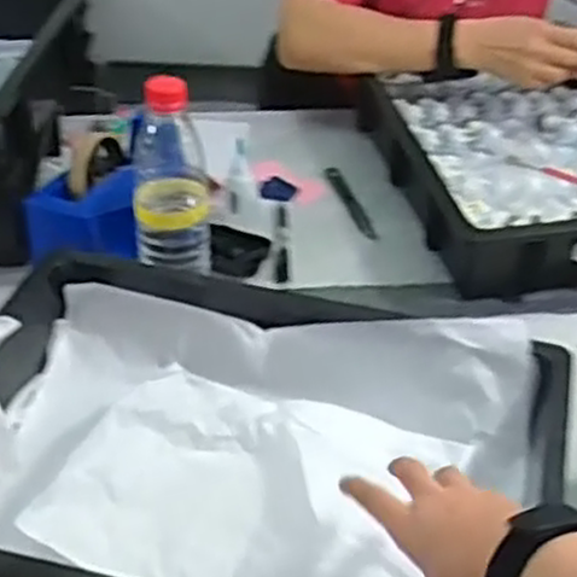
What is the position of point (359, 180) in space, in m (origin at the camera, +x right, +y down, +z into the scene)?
(0.081, -0.123, 1.048)

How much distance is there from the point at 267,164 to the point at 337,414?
425 mm

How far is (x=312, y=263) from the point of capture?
924 millimetres

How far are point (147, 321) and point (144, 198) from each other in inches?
4.66

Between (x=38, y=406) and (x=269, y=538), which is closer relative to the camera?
(x=269, y=538)

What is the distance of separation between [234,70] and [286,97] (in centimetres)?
90.4

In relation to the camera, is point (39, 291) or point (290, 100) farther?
point (290, 100)

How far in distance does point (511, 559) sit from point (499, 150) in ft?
2.275

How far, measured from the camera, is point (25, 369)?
2.501 feet

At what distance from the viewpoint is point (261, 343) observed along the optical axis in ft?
2.470

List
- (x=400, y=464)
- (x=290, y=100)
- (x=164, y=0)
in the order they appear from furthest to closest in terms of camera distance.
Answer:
1. (x=164, y=0)
2. (x=290, y=100)
3. (x=400, y=464)

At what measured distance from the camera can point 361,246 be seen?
3.127ft

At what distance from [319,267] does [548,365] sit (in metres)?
0.284

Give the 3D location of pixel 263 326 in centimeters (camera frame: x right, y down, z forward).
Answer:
(-2.0, 3.2, 75.4)

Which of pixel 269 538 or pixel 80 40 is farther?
pixel 80 40

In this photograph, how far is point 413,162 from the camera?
0.952m

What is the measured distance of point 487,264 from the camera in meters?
0.871

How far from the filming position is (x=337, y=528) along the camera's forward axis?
0.614 metres

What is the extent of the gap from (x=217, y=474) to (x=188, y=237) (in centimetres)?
25.3

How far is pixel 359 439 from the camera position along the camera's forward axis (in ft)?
2.301

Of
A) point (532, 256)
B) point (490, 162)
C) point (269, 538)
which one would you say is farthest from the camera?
point (490, 162)

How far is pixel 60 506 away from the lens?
2.143 ft

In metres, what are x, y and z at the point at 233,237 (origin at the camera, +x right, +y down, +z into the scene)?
(-0.056, -0.052, 0.939)
